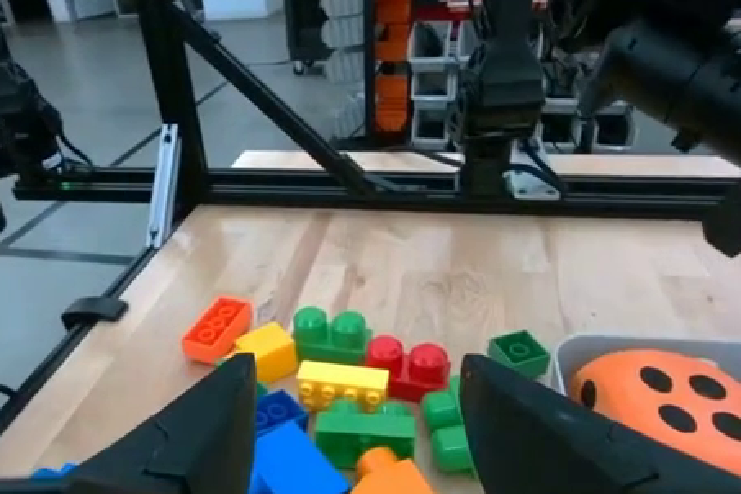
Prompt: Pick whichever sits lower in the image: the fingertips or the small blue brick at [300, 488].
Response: In the image, the small blue brick at [300, 488] appears lower than the fingertips.

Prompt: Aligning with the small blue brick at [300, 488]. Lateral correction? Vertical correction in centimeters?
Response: Shift 1.8 centimetres to the left and 15.9 centimetres down.

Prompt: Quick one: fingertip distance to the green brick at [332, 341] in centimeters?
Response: 31.2 centimetres in a straight line.

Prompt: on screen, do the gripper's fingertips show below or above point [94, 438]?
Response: In the 2D image, the gripper's fingertips are above point [94, 438].

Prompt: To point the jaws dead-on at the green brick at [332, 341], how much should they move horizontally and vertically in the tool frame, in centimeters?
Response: In the gripper frame, pointing the fingers straight at the green brick at [332, 341] calls for a shift of 0.5 centimetres to the right and 13.3 centimetres down.

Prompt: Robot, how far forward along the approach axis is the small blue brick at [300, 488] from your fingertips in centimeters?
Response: Roughly 14.6 centimetres.

